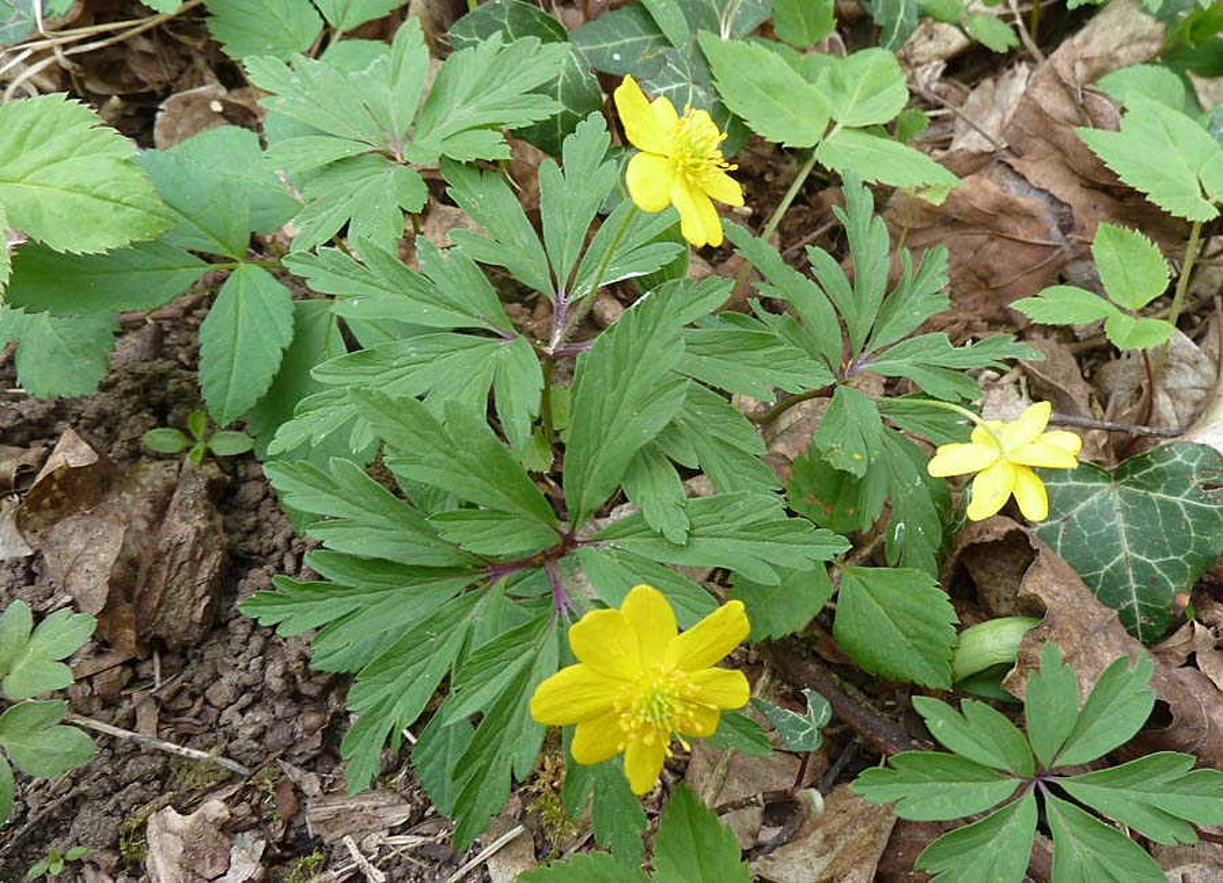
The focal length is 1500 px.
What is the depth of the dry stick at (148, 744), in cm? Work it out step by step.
Edges: (66, 718), (249, 771)
Physical span ≈ 2.5 cm
Apparent span = √((249 - 66)² + (771 - 718)²) = 191 px
Distance = focal length × physical span / apparent span = 1500 × 2.5 / 191 = 19.6 cm
